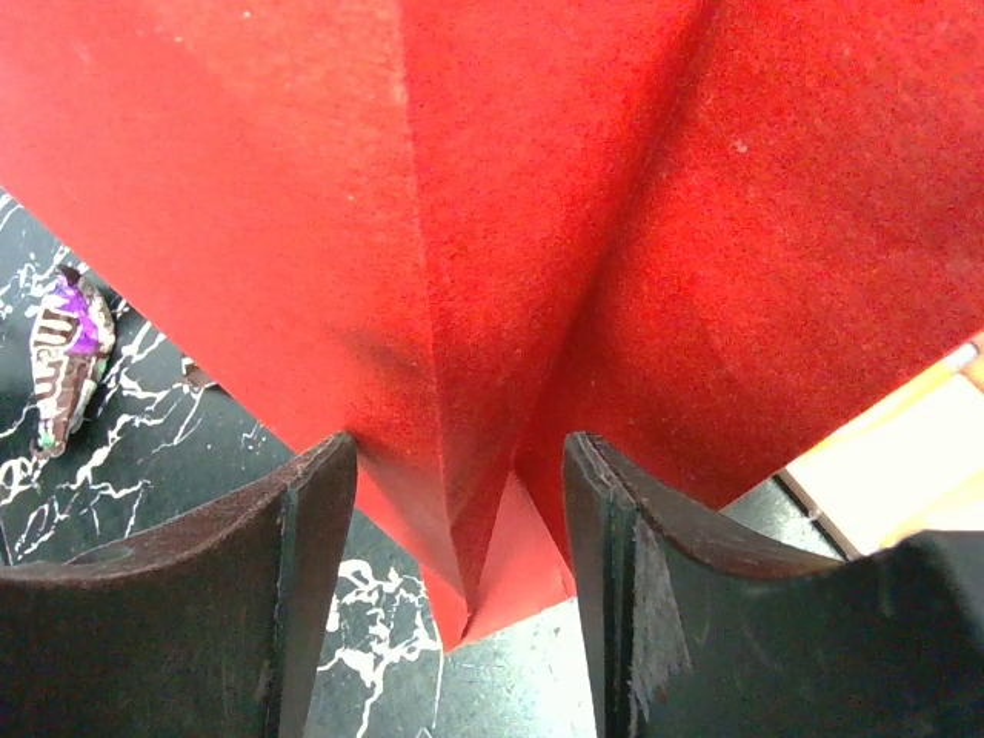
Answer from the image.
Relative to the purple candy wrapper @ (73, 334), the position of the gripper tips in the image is lower.
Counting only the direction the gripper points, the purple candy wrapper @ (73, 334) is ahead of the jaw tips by 18 cm.
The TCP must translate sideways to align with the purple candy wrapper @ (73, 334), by 25 cm left.
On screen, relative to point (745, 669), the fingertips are higher.
